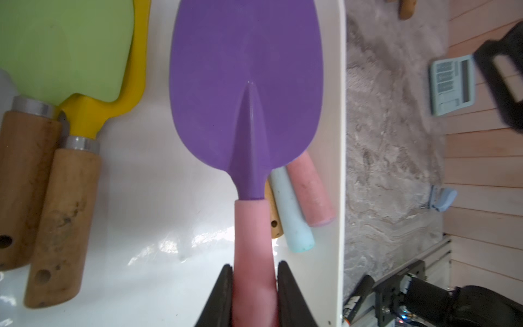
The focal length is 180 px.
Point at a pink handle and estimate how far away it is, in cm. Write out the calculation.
Location: (255, 295)
Edge pixels: (234, 264), (273, 263)
Apparent size = √((273 − 234)² + (264 − 263)²) = 39 px
Actual size ≈ 1.7 cm
Depth = focal length × actual size / apparent size = 180 × 1.7 / 39 = 7.8 cm
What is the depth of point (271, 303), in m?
0.075
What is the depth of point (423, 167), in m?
0.420
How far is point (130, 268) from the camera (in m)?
0.138
